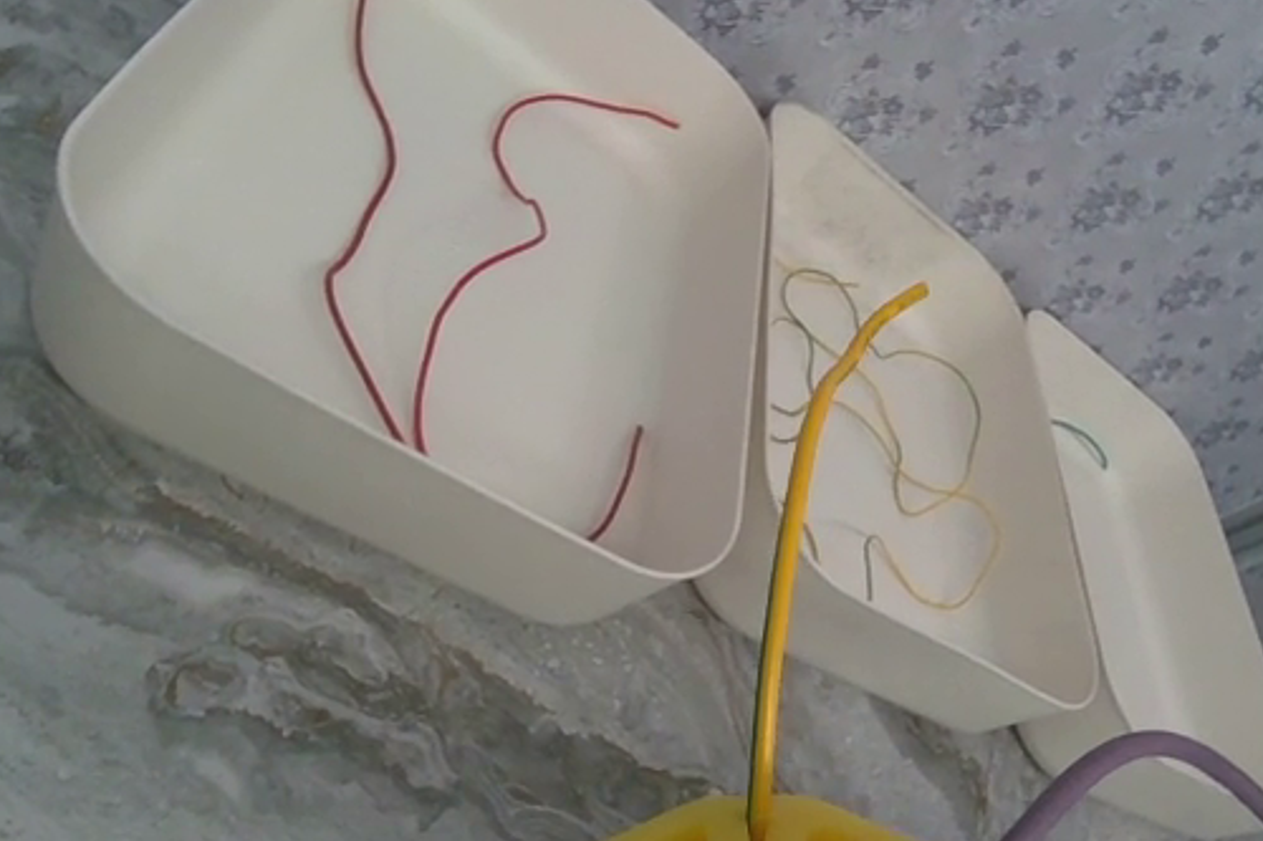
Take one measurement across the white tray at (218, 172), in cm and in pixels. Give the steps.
Real size ≈ 26.1 cm
Opposite edges: (131, 63), (751, 361)
Size in the image = √((751 - 131)² + (361 - 63)²) = 688 px
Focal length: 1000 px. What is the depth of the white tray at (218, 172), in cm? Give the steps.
Distance = focal length × real size / size in the image = 1000 × 26.1 / 688 = 37.9 cm
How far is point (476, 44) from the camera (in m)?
0.55
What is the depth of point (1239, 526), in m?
0.98
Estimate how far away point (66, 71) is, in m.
0.37
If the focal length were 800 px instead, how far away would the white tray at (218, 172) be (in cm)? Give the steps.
Distance = focal length × real size / size in the image = 800 × 26.1 / 688 = 30.3 cm
